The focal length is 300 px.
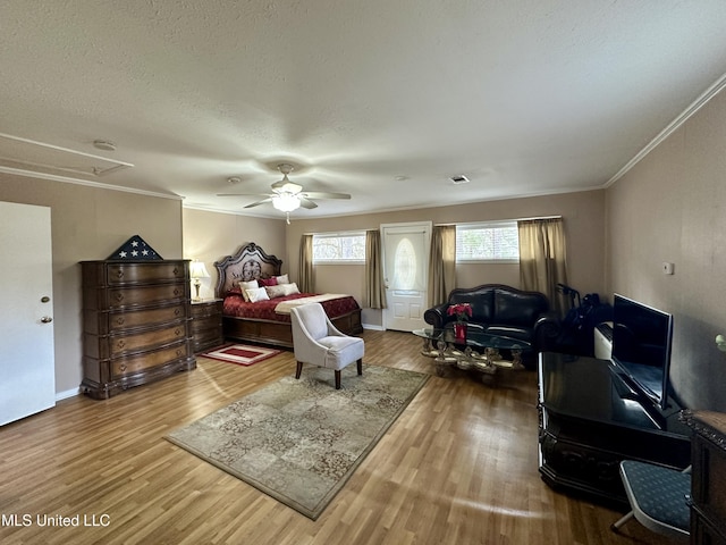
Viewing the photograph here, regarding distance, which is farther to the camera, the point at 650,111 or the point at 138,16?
the point at 650,111

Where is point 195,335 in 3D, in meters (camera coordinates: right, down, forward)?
(-2.73, 1.03, 4.91)

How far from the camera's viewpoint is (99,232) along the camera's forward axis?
3.69 meters

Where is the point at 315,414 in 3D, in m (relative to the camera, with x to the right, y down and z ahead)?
(-0.45, 1.37, 2.91)

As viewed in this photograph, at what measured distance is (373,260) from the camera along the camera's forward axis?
20.6 ft

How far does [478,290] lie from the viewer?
5.15m

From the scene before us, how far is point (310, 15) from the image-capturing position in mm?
1224

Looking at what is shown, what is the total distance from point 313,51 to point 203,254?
16.5 ft

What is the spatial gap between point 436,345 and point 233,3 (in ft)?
13.5

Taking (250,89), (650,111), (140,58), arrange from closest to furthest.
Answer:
(140,58) < (250,89) < (650,111)

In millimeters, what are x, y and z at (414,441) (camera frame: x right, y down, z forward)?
(427, 1394, 2496)

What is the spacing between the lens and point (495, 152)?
2.87 meters

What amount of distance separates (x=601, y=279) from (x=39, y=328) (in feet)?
22.9

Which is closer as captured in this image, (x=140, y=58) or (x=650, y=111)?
(x=140, y=58)

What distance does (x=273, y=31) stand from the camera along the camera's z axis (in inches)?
51.5

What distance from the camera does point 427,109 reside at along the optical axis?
201 cm

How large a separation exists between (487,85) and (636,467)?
7.31 ft

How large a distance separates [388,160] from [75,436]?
3.79 metres

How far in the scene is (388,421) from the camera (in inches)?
109

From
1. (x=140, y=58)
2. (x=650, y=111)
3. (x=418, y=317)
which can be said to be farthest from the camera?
(x=418, y=317)

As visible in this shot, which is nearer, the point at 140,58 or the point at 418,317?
the point at 140,58

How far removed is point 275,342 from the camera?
5.09 meters

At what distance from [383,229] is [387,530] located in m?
5.09
